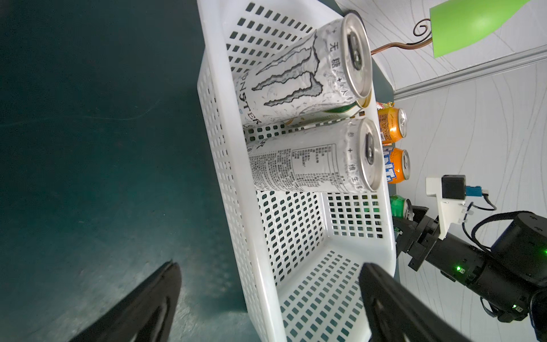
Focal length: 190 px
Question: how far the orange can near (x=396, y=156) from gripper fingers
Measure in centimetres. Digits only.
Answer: 34.0

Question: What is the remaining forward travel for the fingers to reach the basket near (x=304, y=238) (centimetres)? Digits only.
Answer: 16.4

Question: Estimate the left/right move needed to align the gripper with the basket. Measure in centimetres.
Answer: right: 5.5

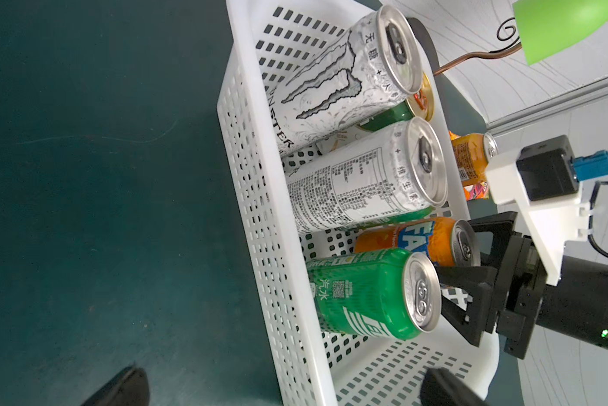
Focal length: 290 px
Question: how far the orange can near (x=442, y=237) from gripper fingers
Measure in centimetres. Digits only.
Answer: 21.1

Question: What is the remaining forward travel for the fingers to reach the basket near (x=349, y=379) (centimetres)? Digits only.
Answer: 13.1

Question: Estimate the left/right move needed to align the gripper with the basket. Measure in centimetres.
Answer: right: 6.4

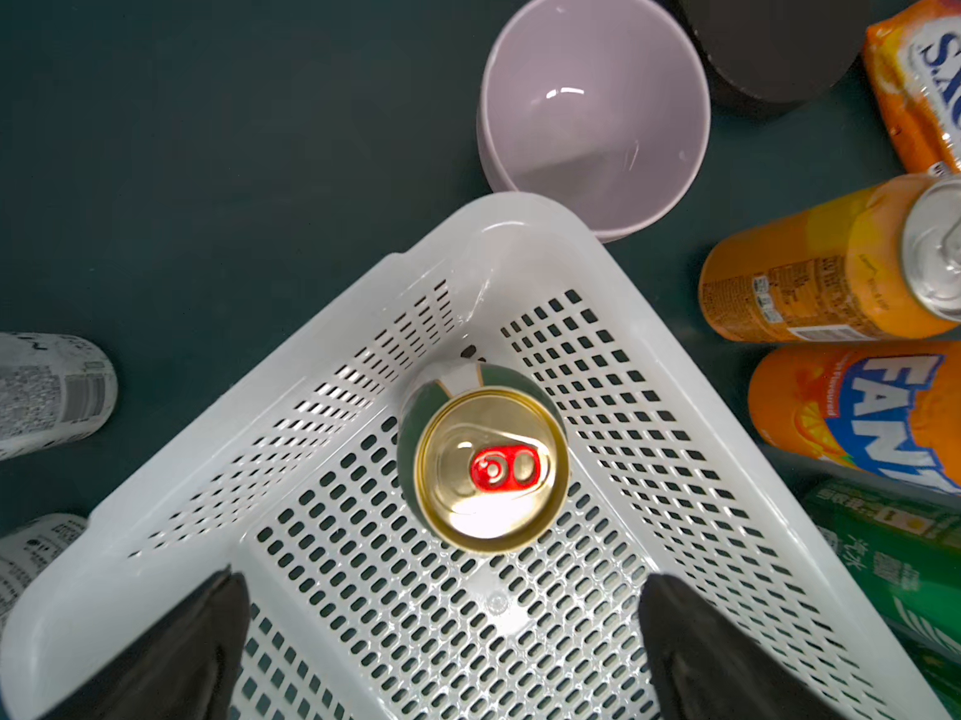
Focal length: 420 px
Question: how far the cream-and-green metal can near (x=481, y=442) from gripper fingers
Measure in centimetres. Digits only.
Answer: 5.4

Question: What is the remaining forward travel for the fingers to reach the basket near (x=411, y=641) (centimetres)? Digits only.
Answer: 9.3

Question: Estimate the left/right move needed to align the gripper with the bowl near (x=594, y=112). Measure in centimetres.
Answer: right: 8.2

